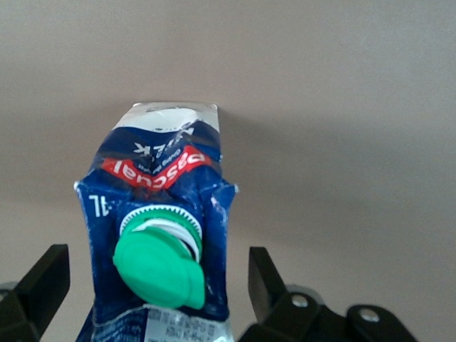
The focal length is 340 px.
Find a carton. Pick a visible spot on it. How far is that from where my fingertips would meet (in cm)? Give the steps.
Where the fingertips would meet: pixel (162, 257), depth ~ 16.4 cm
Carton: pixel (156, 186), depth ~ 13.5 cm
Forward = object depth - fingertip depth = 13.5 - 16.4 = -2.9 cm
Right of the fingertips ~ 0.0 cm
Down from the fingertips ~ -3.9 cm
Total distance = sqrt(forward**2 + right**2 + down**2) = sqrt((-2.9)**2 + 0.0**2 + (-3.9)**2) = 4.9 cm
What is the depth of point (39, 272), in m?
0.125
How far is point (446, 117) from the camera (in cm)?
29.2
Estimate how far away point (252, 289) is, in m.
0.140
